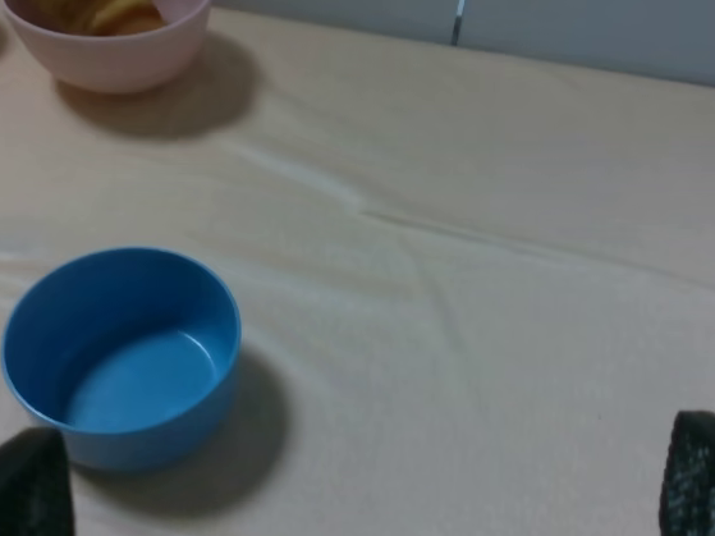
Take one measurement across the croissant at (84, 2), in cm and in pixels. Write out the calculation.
Real size ≈ 8.0 cm
Opposite edges: (35, 2), (152, 2)
Size in pixels = 152 - 35 = 117 px
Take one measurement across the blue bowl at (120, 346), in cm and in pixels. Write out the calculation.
Real size ≈ 11.9 cm
Opposite edges: (57, 271), (207, 437)
Size in pixels = √((207 - 57)² + (437 - 271)²) = 224 px
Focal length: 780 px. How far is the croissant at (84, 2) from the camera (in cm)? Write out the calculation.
Distance = focal length · real size / size in pixels = 780 · 8.0 / 117 = 53.3 cm
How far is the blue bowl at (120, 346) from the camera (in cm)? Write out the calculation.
Distance = focal length · real size / size in pixels = 780 · 11.9 / 224 = 41.4 cm
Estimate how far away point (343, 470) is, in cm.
41.0
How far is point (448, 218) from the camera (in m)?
0.537
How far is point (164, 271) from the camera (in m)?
0.433
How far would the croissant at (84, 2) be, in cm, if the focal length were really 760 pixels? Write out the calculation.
Distance = focal length · real size / size in pixels = 760 · 8.0 / 117 = 52.0 cm
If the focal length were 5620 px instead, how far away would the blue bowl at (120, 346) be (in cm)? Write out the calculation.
Distance = focal length · real size / size in pixels = 5620 · 11.9 / 224 = 298.6 cm
